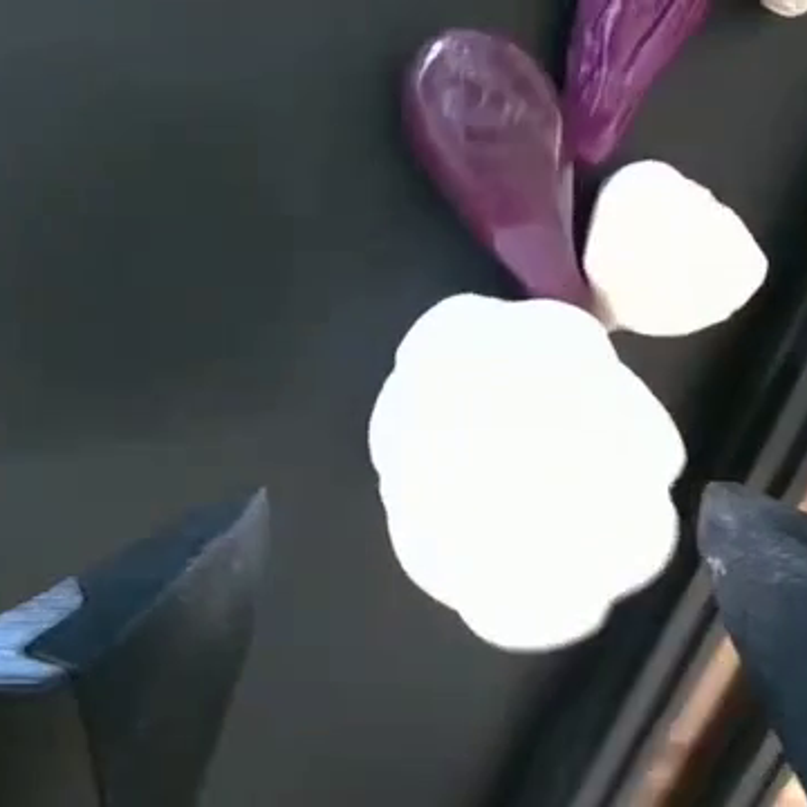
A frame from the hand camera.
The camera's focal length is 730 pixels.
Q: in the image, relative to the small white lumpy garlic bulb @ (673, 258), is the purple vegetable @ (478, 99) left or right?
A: left
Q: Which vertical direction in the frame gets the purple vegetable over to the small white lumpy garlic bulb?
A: down
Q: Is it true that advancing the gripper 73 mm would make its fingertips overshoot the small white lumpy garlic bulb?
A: yep
